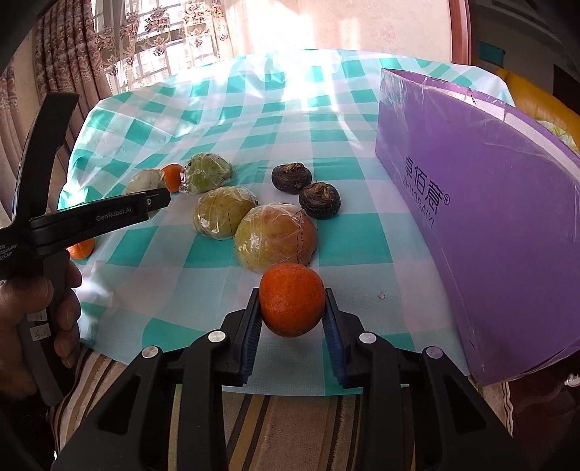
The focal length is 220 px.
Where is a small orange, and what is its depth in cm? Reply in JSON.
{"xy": [290, 293], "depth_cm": 9.6}
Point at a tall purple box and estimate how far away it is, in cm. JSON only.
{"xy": [472, 203], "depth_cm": 9.1}
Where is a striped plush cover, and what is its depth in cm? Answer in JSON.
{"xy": [270, 432], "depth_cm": 8.0}
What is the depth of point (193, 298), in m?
0.15
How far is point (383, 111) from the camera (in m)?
0.21
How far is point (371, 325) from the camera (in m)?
0.13
